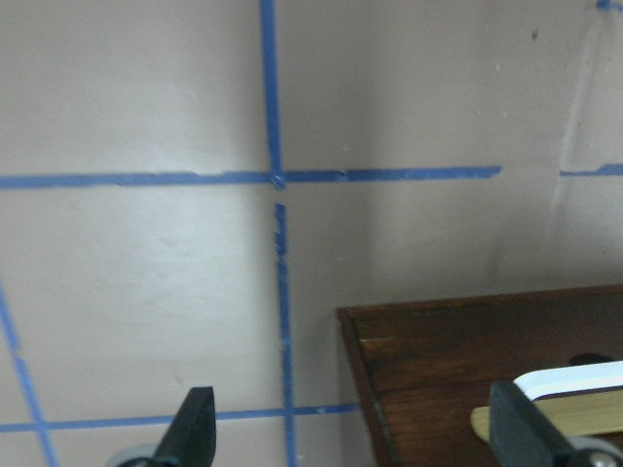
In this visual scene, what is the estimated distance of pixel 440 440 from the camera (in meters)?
0.277

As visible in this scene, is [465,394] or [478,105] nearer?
[465,394]

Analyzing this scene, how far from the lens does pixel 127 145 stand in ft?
1.122

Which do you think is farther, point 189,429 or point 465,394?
point 465,394

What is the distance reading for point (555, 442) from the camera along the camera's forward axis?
0.362 feet

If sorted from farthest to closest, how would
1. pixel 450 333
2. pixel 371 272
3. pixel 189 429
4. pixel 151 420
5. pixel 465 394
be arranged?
pixel 151 420, pixel 371 272, pixel 450 333, pixel 465 394, pixel 189 429

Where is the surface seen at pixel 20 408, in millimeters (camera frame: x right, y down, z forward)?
(-277, 163, 425)

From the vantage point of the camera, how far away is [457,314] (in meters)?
0.395

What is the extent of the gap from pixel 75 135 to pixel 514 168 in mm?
347

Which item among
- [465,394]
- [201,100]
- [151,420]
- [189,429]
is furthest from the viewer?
[151,420]

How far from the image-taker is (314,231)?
0.382 m

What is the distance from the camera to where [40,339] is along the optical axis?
1.308 ft

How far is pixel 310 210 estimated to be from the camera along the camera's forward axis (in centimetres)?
37.4

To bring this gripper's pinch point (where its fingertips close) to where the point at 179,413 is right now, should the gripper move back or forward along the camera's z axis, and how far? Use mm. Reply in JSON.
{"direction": "back", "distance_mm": 32}

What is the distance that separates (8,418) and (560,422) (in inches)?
18.60

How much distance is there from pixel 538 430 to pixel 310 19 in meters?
0.294

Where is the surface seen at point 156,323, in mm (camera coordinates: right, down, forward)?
(-141, 79, 403)

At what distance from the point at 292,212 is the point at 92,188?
6.19 inches

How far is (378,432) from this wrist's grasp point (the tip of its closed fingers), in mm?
141

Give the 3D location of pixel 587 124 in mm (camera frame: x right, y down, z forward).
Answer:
(222, -90, 365)

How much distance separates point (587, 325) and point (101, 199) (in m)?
0.408

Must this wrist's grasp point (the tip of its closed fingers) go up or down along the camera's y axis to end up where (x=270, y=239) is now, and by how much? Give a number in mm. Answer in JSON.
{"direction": "up", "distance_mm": 54}

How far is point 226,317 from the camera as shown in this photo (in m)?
0.406

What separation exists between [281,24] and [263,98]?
2.07 inches

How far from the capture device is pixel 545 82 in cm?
35.0

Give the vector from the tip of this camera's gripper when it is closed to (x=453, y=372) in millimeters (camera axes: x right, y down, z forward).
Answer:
(89, 42, 169)

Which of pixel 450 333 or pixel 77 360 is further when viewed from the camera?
pixel 77 360
